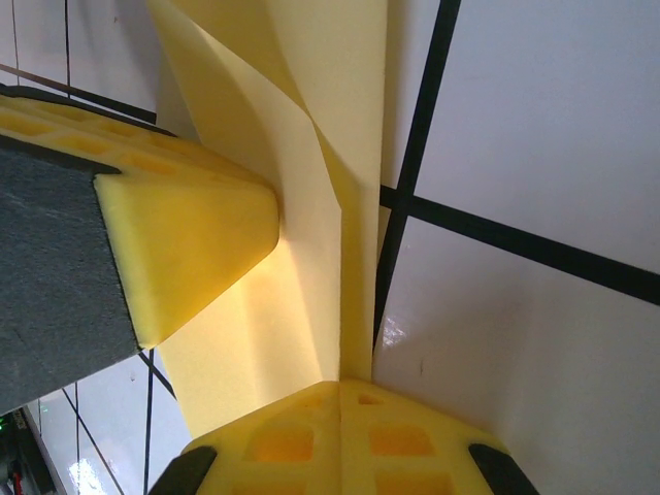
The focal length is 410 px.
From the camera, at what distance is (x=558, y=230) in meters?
0.060

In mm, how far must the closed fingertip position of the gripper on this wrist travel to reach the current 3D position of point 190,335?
69

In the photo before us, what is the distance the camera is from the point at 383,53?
7.6 centimetres

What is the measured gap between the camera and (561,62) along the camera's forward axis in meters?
0.057

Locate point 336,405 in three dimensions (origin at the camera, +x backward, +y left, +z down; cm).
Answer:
(-7.7, -0.1, 2.9)

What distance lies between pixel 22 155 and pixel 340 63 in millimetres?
58

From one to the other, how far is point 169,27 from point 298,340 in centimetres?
9.6

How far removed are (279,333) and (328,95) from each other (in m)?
0.059

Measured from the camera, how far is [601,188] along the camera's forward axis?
5.6 centimetres

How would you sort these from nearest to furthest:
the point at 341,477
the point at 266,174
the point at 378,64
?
the point at 341,477 → the point at 378,64 → the point at 266,174

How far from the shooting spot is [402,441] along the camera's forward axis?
71mm

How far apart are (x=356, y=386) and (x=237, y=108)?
73 mm

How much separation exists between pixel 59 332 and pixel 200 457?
0.037 m

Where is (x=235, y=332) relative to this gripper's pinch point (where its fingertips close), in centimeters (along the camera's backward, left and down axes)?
(-2.7, 3.0, -1.0)

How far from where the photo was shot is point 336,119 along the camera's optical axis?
0.083 metres

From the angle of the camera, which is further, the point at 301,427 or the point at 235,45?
the point at 235,45

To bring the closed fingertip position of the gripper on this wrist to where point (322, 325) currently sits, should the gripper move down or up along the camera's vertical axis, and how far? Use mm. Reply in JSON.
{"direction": "up", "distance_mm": 17}

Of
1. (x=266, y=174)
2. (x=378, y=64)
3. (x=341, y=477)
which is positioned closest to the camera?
(x=341, y=477)

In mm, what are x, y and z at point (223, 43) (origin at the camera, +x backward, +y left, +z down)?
(-102, 27, -53)

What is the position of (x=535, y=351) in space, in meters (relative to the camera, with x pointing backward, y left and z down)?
(-0.065, -0.033, 0.016)

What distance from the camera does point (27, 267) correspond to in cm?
6.9

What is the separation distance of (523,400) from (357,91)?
6.4 centimetres

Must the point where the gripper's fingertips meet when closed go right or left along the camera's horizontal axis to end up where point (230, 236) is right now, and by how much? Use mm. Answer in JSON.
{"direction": "left", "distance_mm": 23}

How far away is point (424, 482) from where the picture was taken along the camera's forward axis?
0.191 feet

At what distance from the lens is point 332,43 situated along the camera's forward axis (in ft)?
0.268

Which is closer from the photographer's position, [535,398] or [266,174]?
[535,398]

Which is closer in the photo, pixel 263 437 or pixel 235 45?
pixel 263 437
